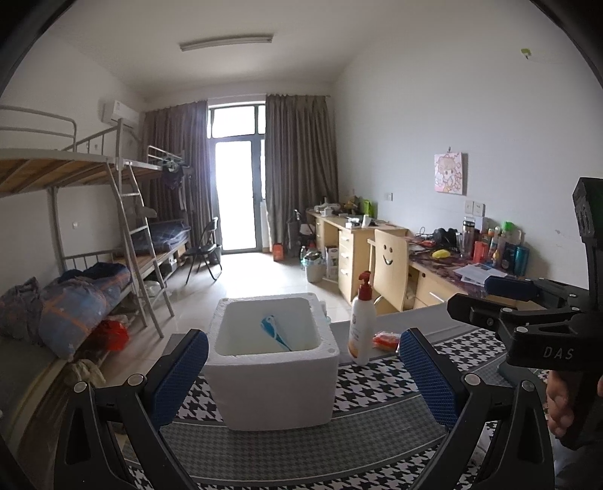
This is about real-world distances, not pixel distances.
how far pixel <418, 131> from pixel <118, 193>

2.45 m

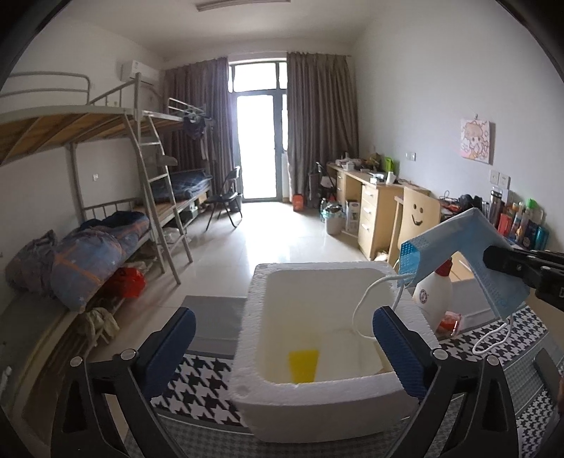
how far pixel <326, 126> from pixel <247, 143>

1.37 m

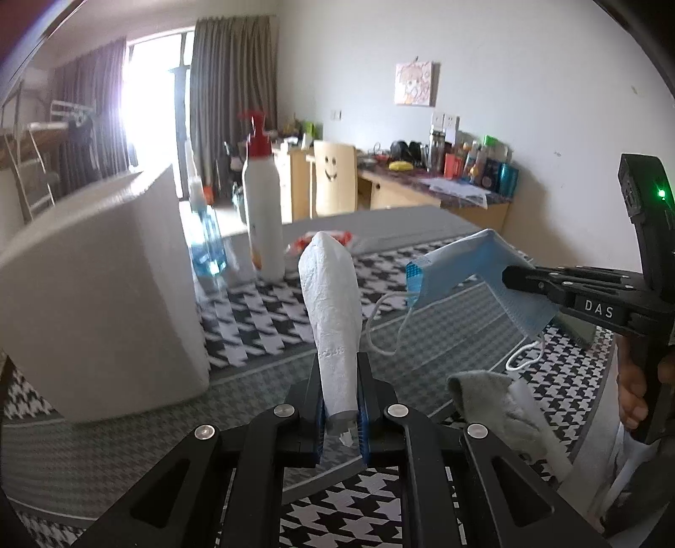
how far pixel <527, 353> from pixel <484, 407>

0.13 m

